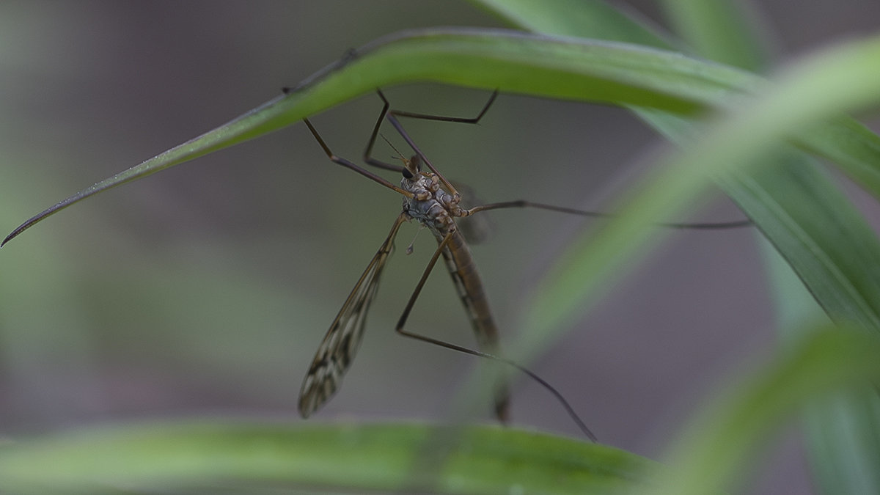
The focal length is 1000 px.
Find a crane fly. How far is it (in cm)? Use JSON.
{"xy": [453, 254], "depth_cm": 6.8}
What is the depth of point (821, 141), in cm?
4.1
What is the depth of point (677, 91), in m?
0.040
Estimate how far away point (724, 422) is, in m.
0.034
